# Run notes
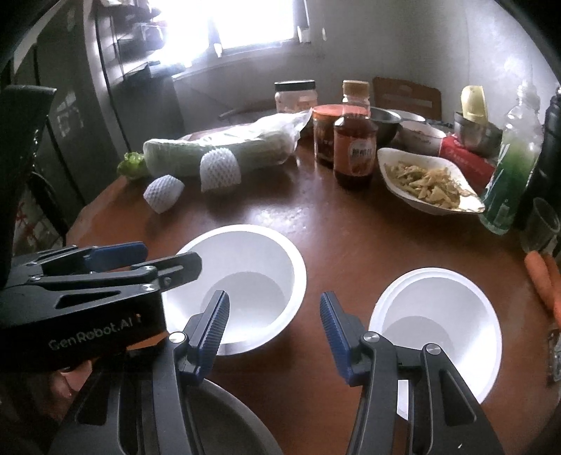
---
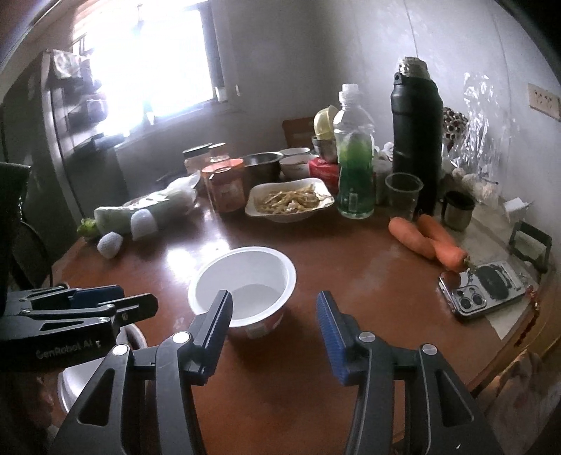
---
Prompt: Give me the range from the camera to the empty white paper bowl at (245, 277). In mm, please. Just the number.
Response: 258

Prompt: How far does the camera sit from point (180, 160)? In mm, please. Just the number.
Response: 1280

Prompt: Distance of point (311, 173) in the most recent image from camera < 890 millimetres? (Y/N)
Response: Y

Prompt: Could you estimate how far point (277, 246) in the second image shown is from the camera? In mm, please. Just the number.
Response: 336

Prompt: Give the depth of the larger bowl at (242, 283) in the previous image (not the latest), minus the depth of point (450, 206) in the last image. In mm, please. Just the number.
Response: -95

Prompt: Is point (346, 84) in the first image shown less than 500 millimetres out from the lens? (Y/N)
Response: Y

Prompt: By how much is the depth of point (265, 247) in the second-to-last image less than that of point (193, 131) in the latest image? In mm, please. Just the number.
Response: 1038

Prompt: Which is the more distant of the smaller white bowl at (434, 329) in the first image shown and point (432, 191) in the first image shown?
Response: point (432, 191) in the first image shown

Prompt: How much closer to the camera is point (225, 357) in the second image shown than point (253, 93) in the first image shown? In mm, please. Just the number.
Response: 864

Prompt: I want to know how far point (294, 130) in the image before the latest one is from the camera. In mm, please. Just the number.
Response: 301

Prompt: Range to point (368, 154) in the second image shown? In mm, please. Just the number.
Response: 305

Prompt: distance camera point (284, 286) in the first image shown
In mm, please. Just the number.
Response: 176

